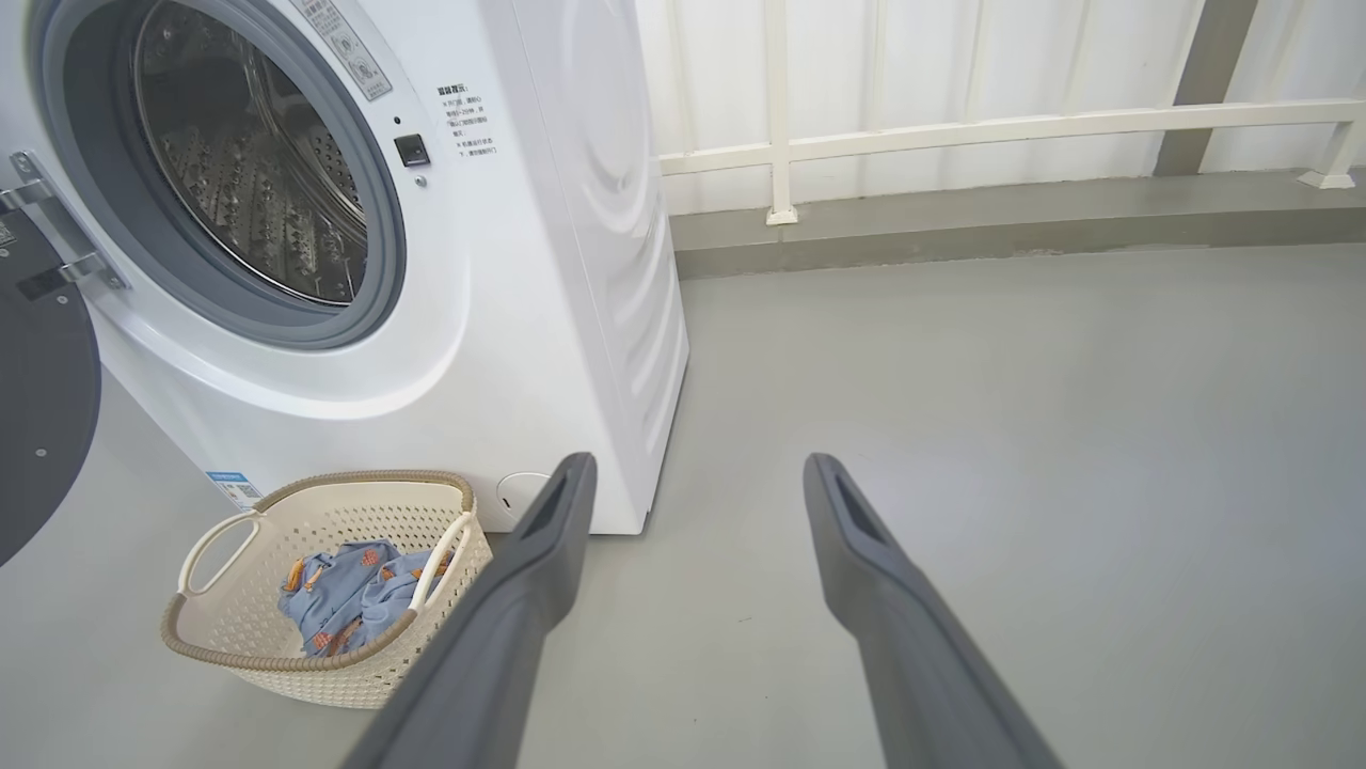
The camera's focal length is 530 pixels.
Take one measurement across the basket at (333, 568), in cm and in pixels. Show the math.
Real span ≈ 22.4 cm
Edges: (283, 694), (372, 472)
Apparent span = √((372 − 283)² + (694 − 472)²) = 239 px
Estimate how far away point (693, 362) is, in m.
0.902
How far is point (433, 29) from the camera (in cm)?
31.7
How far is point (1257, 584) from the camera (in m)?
0.460
